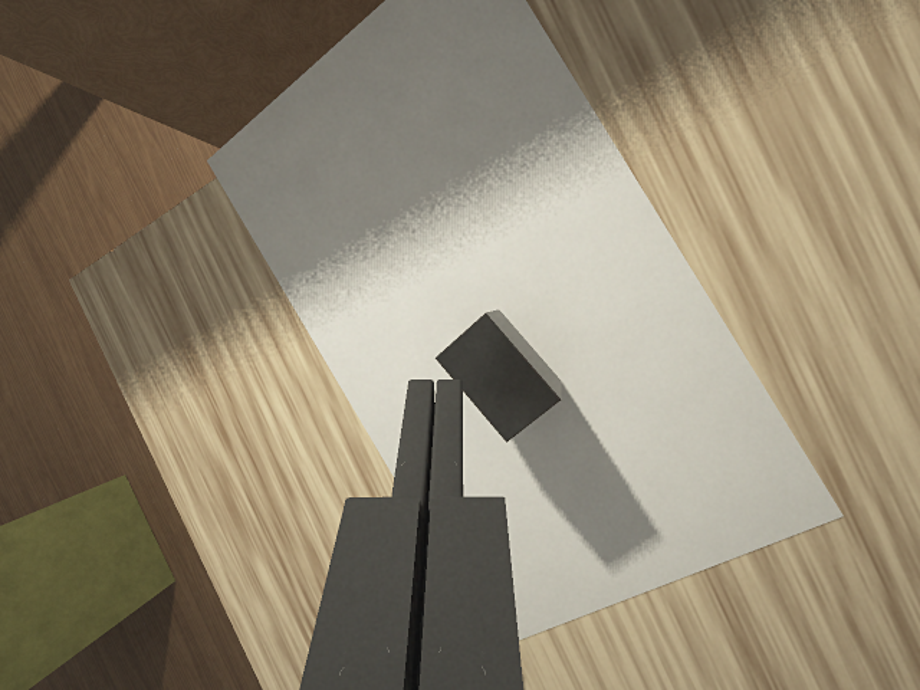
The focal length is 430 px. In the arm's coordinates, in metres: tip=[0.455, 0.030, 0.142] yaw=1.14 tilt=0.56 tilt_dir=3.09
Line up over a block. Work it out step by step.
Block: at (502, 374)
Spot straight below the gripper: (483, 356)
Offset right in the picture ≈ 0.011 m
Offset up in the picture ≈ -0.010 m
Picture right, in the arm's axes = (cos(yaw), sin(yaw)) = (cos(1.14), sin(1.14)) = (0.418, 0.909)
Picture up, in the arm's axes = (-sin(yaw), cos(yaw)) = (-0.909, 0.418)
Move = offset right × picture right + offset up × picture up = 0.011 × (0.418, 0.909) + (-0.010) × (-0.909, 0.418) = (0.014, 0.006) m
New position = tip + move = (0.455, 0.030) + (0.014, 0.006) = (0.469, 0.036) m
Length of the move = √(0.014² + 0.006²) = 0.015 m
Lined up already (within 0.02 m)? 0.015 < 0.02, so yes
